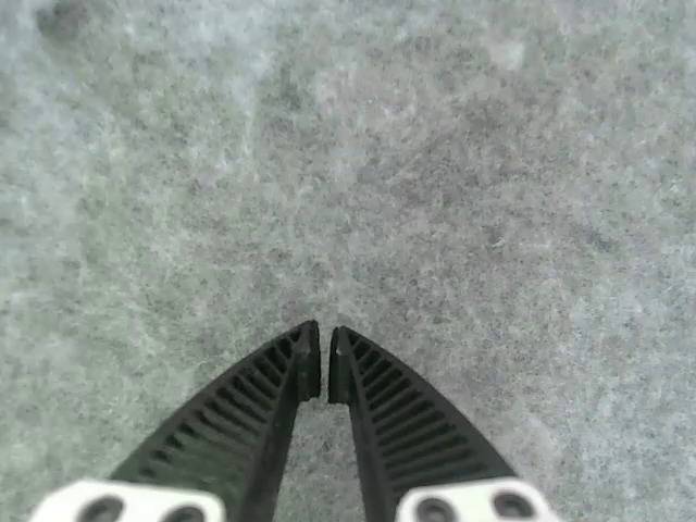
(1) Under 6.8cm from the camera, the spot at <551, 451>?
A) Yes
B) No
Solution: B
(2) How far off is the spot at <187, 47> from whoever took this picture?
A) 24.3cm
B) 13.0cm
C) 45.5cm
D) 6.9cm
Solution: B
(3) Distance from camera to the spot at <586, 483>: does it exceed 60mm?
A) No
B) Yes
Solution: B
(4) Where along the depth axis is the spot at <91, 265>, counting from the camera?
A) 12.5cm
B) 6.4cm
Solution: A
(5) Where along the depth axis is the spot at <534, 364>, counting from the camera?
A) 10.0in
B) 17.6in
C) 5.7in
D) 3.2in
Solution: C
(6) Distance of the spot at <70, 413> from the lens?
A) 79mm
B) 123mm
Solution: B
